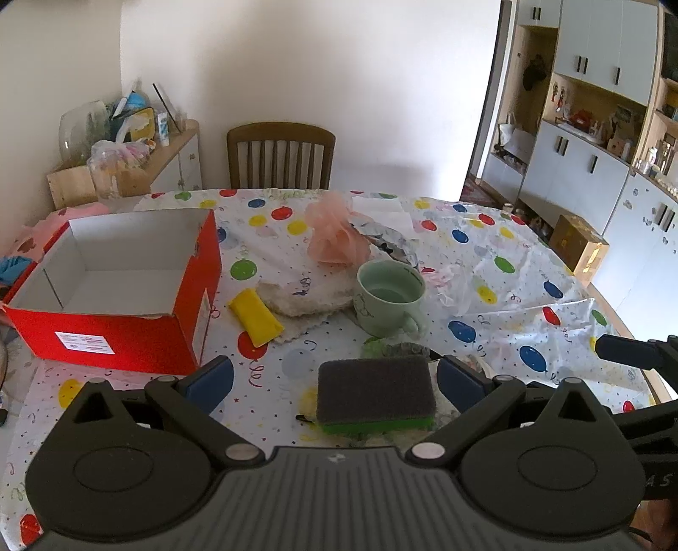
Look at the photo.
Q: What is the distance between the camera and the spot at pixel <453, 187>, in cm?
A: The spot at pixel <453, 187> sits about 152 centimetres away.
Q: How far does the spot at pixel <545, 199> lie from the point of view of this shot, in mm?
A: Around 2157 millimetres.
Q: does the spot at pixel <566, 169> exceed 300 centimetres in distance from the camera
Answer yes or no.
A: no
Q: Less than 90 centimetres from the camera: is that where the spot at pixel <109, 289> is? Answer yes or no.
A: yes
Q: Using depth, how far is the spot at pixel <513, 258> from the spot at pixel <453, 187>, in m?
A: 1.04 metres or so.
